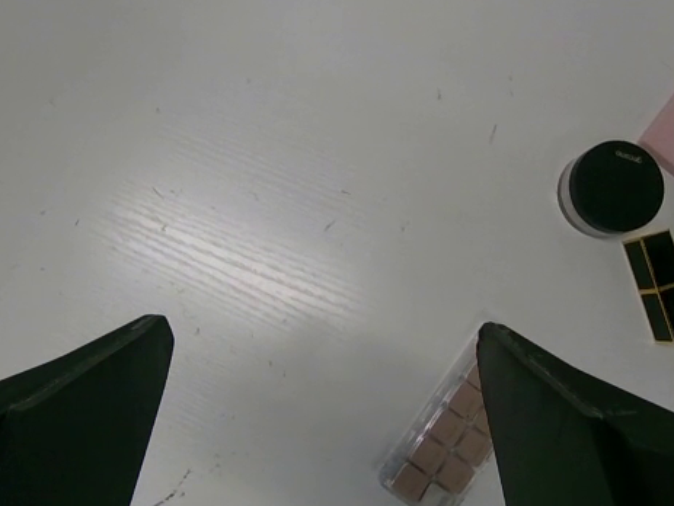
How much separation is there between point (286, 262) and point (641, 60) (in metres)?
0.30

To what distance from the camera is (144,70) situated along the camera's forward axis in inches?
15.55

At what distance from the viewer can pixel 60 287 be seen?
0.37 metres

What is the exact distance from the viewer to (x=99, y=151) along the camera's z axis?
15.20 inches

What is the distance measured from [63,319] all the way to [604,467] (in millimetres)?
363

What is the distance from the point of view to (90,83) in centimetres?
39.2

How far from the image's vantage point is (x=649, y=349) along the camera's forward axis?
38.7cm

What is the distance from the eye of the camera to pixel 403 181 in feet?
1.29

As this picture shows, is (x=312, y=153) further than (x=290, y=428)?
Yes

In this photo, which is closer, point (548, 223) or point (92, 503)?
point (92, 503)

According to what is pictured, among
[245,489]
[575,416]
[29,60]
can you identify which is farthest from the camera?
[29,60]

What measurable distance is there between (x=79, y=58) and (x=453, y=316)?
0.31m

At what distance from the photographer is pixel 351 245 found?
1.268 ft

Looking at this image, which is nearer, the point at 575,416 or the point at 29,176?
the point at 575,416

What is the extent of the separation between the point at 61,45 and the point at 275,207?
0.18m

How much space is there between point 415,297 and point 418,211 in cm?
5.9

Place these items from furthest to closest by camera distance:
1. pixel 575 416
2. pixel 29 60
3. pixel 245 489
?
pixel 29 60 → pixel 245 489 → pixel 575 416

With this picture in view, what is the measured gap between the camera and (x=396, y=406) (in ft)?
1.23

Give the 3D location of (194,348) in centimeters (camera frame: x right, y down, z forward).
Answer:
(-9.3, 6.2, 37.2)

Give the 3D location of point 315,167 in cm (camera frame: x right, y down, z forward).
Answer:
(-1.5, -5.8, 39.2)

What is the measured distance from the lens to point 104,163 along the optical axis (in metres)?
0.39

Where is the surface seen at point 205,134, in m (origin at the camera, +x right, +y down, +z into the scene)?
(-0.089, -0.080, 0.391)

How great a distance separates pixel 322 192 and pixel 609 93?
0.22 m
